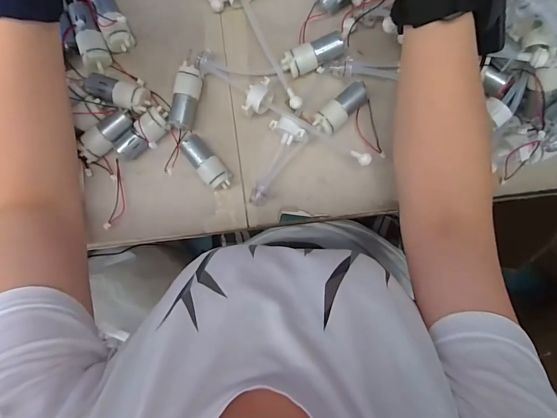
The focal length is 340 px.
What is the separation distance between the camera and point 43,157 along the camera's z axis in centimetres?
29.8

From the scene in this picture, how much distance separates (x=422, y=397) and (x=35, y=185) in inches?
13.28

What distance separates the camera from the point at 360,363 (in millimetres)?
224

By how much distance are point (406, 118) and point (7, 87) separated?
32.7cm

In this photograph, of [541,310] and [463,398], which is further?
[541,310]

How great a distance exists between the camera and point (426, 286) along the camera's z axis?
30.3cm

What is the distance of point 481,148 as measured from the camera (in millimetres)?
288

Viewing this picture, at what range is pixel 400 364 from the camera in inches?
8.68

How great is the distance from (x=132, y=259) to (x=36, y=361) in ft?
1.55

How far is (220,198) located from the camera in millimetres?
373

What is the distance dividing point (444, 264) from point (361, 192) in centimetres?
11.3

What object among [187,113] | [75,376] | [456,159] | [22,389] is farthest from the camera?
[187,113]

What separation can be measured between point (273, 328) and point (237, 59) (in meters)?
0.28

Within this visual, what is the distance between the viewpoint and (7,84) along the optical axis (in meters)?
0.26

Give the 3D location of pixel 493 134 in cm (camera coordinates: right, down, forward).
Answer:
(21.6, -7.5, 34.4)

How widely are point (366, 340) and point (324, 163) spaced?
195 mm

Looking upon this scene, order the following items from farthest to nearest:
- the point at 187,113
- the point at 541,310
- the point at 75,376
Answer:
the point at 541,310 > the point at 187,113 > the point at 75,376

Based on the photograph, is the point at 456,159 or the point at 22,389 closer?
the point at 22,389

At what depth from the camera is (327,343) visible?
23.6 cm

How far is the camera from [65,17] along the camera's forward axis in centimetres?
33.7

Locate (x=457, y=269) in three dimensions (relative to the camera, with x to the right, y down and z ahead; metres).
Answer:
(0.152, 0.051, 0.289)

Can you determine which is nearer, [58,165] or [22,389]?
[22,389]

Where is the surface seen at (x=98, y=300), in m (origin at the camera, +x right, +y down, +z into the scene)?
(-0.276, 0.141, 0.527)
